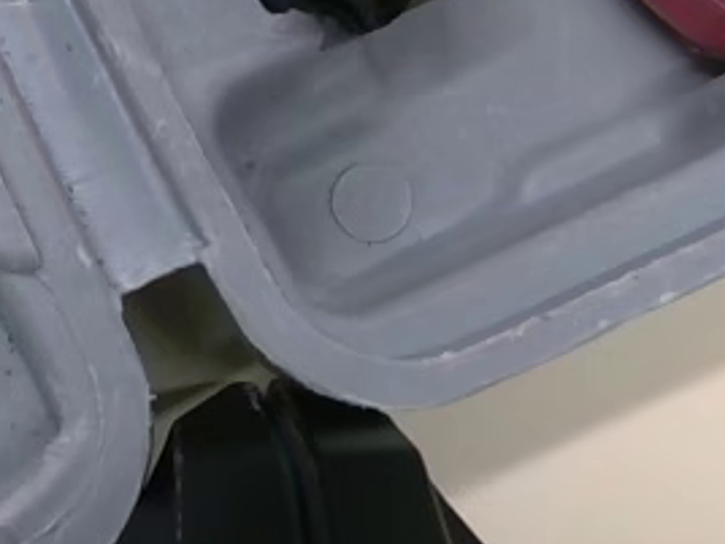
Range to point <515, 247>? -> Its depth is about 3.6 in.
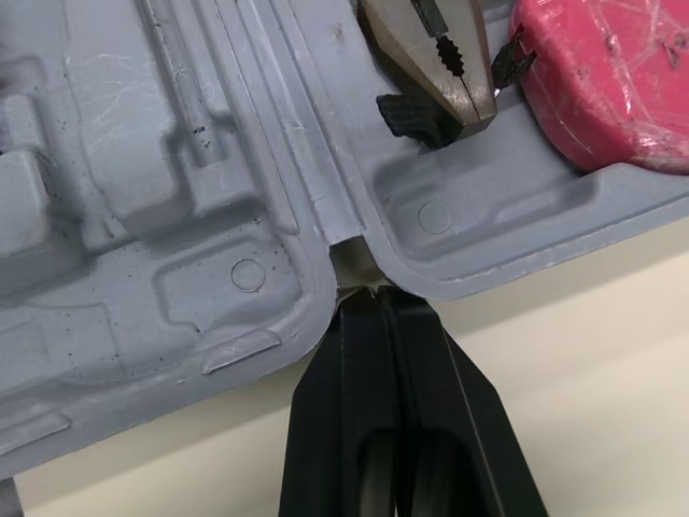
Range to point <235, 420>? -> Its depth is about 4.1 in.
